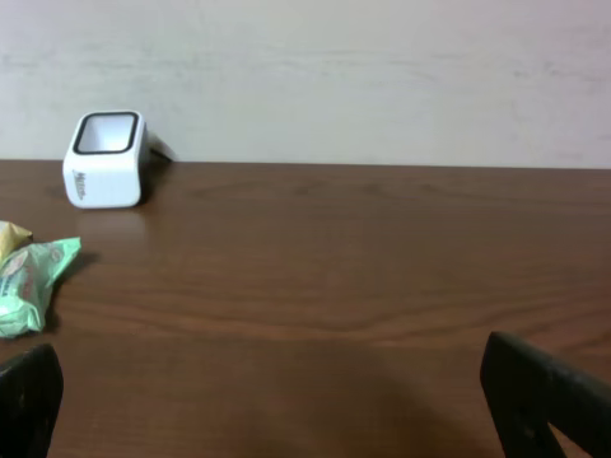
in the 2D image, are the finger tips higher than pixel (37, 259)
No.

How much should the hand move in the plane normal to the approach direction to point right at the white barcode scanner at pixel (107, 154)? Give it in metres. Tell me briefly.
Move the gripper 0.183 metres left and 0.050 metres down.

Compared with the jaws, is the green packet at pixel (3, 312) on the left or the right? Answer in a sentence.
In this image, the green packet at pixel (3, 312) sits on the gripper's left.

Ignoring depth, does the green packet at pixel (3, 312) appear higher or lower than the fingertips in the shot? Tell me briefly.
The green packet at pixel (3, 312) is higher in the shot.

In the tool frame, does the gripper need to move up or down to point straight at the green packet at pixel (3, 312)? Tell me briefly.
It's down in the gripper's frame.

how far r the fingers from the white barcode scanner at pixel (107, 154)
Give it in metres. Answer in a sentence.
Measured from the fingertips, the white barcode scanner at pixel (107, 154) is 0.438 metres away.

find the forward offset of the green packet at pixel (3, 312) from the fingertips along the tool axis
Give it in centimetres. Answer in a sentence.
For the fingertips to be even with the green packet at pixel (3, 312), the arm must advance 17.7 centimetres.

